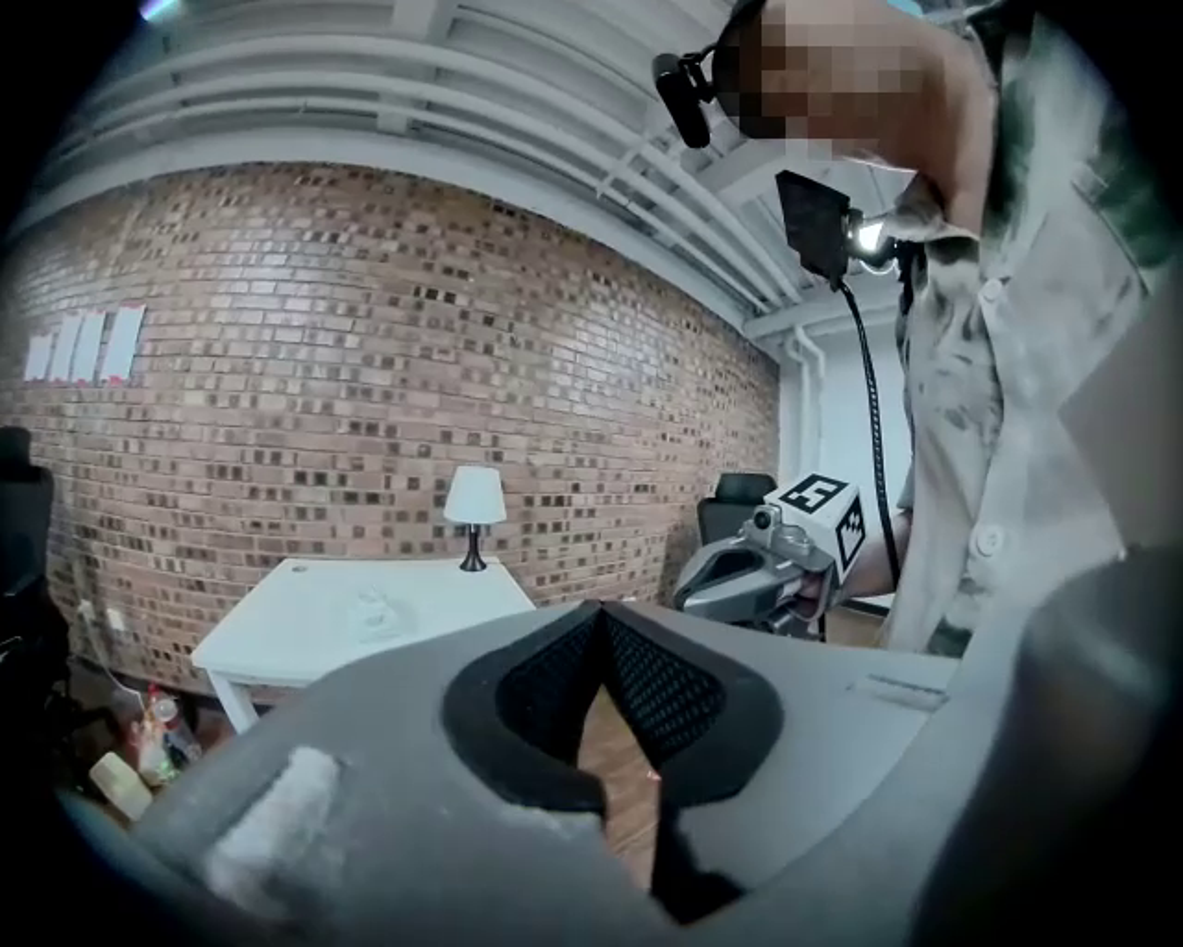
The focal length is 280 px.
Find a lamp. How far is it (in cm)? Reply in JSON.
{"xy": [474, 504], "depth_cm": 85.3}
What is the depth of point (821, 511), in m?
0.20
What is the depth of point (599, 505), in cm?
133.3
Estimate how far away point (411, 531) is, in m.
0.88
